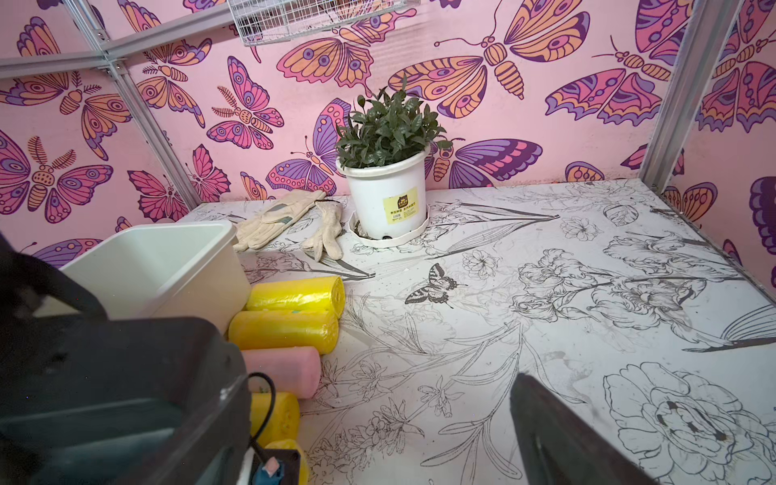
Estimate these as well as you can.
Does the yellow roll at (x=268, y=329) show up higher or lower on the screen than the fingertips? The yellow roll at (x=268, y=329) is higher in the photo.
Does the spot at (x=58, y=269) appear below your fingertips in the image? No.
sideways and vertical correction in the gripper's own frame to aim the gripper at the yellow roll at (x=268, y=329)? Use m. Go 0.142 m to the left and 0.155 m down.
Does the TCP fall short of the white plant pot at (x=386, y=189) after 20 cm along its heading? Yes
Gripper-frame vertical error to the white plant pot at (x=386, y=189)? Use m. It's 0.043 m down.
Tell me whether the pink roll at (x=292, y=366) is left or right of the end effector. From what I can see, left.
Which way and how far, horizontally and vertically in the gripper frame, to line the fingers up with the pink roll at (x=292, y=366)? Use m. The in-plane displacement from the gripper axis to the pink roll at (x=292, y=366) amounts to 0.097 m to the left and 0.158 m down.
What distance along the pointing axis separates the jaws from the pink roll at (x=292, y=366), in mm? 142 mm in the pointing direction.
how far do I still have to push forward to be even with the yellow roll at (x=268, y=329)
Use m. That'd be 0.191 m.
